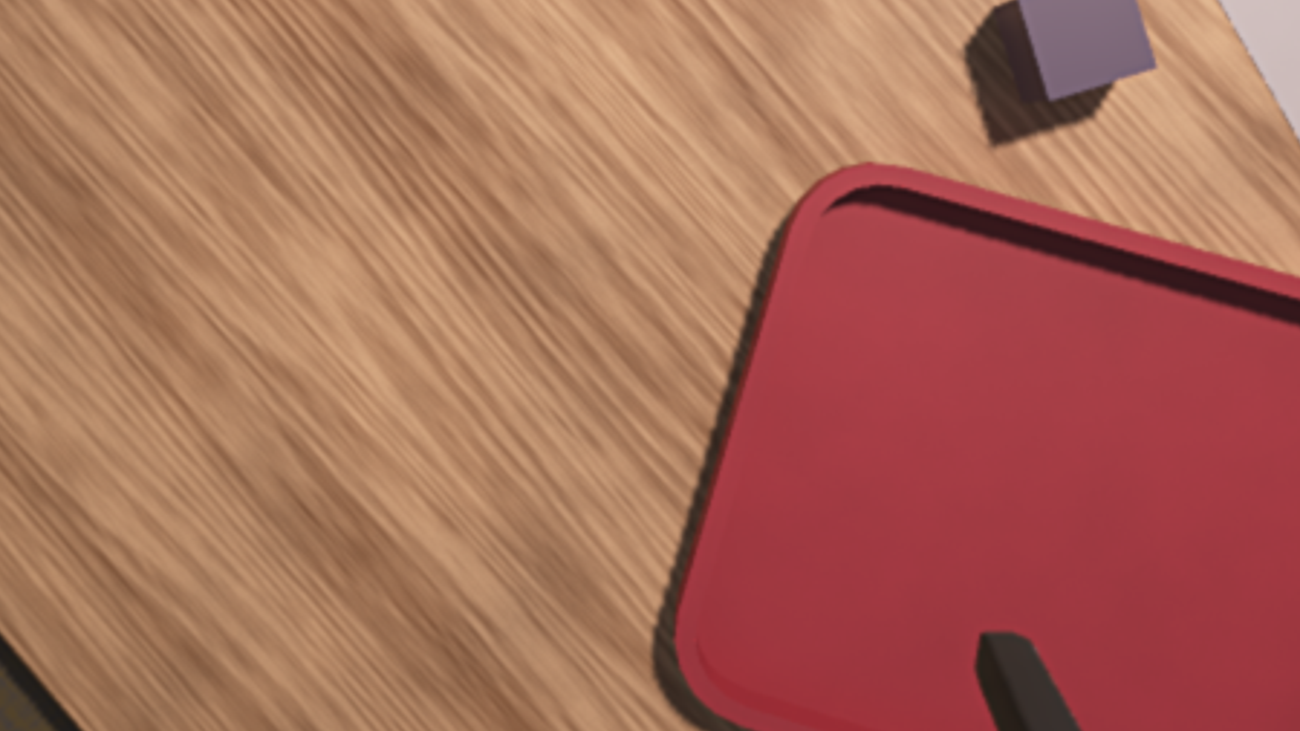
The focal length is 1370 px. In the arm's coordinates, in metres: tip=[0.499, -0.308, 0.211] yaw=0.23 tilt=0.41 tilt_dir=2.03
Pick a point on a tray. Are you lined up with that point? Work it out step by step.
Tray: at (1079, 512)
Going straight down, the gripper lands at: (582, 308)
Error right in the image ~ 0.124 m
Error up in the image ~ -0.050 m
Image right, in the arm's axes = (cos(yaw), sin(yaw)) = (cos(0.23), sin(0.23)) = (0.974, 0.228)
Image up, in the arm's axes = (-sin(yaw), cos(yaw)) = (-0.228, 0.974)
Move = error right * image right + error up * image up = 0.124 * (0.974, 0.228) + (-0.050) * (-0.228, 0.974) = (0.132, -0.020) m
New position = tip + move = (0.499, -0.308) + (0.132, -0.020) = (0.631, -0.328) m
Length of the move = sqrt(0.132**2 + (-0.020)**2) = 0.134 m
Lined up (within 0.02 m)? 0.134 >= 0.02, so no
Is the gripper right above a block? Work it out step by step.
Block: at (1076, 36)
Going straight down, the gripper lands at: (582, 308)
Error right in the image ~ 0.118 m
Error up in the image ~ 0.068 m
Image right, in the arm's axes = (cos(yaw), sin(yaw)) = (cos(0.23), sin(0.23)) = (0.974, 0.228)
Image up, in the arm's axes = (-sin(yaw), cos(yaw)) = (-0.228, 0.974)
Move = error right * image right + error up * image up = 0.118 * (0.974, 0.228) + 0.068 * (-0.228, 0.974) = (0.099, 0.093) m
New position = tip + move = (0.499, -0.308) + (0.099, 0.093) = (0.598, -0.215) m
Length of the move = sqrt(0.099**2 + 0.093**2) = 0.136 m
Lined up (within 0.02 m)? 0.136 >= 0.02, so no
